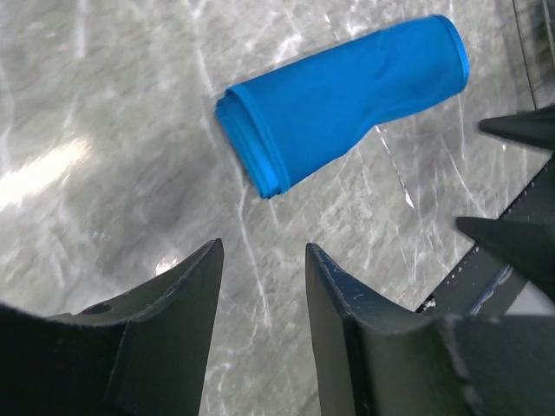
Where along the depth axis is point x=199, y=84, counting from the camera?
Point x=199, y=84 sits about 25.1 centimeters away.
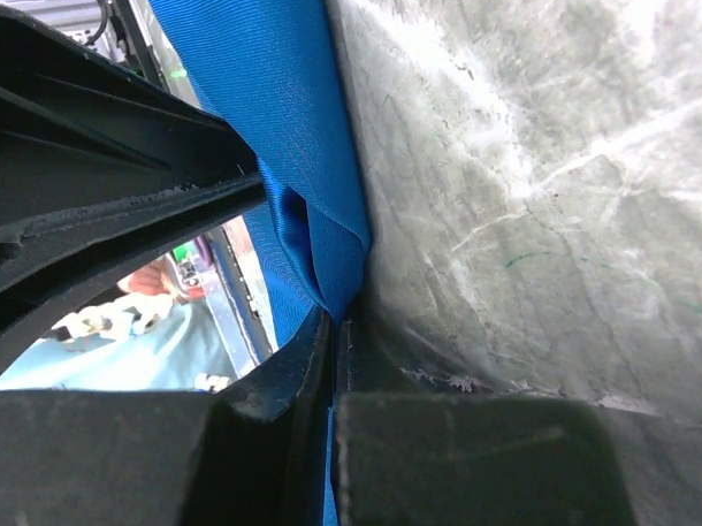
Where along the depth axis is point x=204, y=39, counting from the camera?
Point x=204, y=39 sits about 10.9 centimeters away.
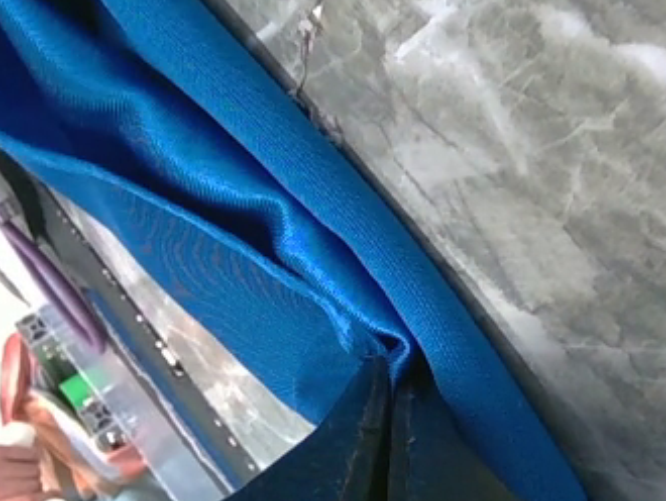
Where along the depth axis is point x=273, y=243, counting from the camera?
Point x=273, y=243 sits about 15.0 centimeters away.
